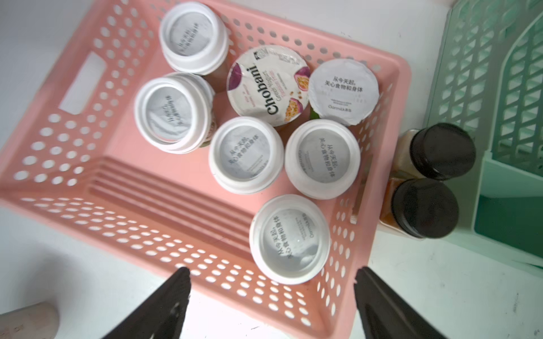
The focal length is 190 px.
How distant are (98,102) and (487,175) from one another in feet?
1.41

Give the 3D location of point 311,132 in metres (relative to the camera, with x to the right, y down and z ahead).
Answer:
(0.037, -0.031, 0.176)

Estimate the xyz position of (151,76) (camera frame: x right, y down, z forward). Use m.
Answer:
(-0.173, -0.123, 0.274)

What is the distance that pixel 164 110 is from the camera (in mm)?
184

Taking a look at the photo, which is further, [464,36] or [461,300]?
[464,36]

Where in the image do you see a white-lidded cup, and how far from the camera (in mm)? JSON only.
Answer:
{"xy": [289, 239], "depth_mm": 164}

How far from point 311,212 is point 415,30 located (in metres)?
0.33

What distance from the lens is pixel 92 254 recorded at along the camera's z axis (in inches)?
9.26

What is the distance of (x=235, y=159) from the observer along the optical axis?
0.18 meters

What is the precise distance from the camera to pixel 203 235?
0.24m

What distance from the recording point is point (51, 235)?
9.42 inches

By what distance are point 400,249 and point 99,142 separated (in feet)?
1.31

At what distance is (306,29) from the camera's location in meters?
0.20

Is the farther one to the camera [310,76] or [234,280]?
[310,76]

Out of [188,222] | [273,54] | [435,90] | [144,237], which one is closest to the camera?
[144,237]

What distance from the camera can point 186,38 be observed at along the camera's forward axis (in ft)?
0.66

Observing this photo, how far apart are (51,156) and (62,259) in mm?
125

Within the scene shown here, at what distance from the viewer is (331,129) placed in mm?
178
